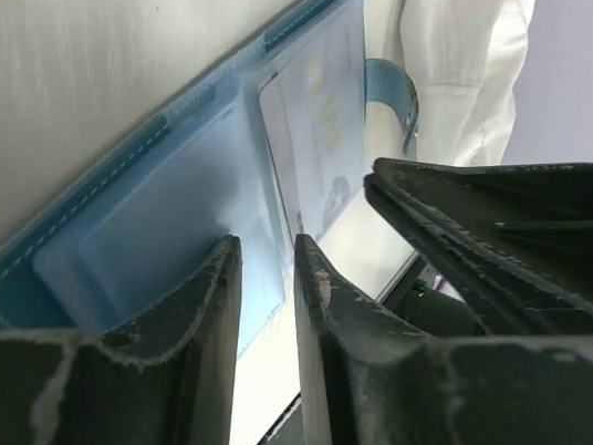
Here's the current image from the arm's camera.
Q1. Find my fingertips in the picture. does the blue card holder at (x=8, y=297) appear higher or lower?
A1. In the picture, the blue card holder at (x=8, y=297) appears lower than the fingertips.

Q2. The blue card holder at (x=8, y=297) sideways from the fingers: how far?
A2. Around 0.049 meters to the left.

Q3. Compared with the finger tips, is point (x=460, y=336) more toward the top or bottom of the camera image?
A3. Point (x=460, y=336) is nearer the bottom of the camera image than the finger tips.

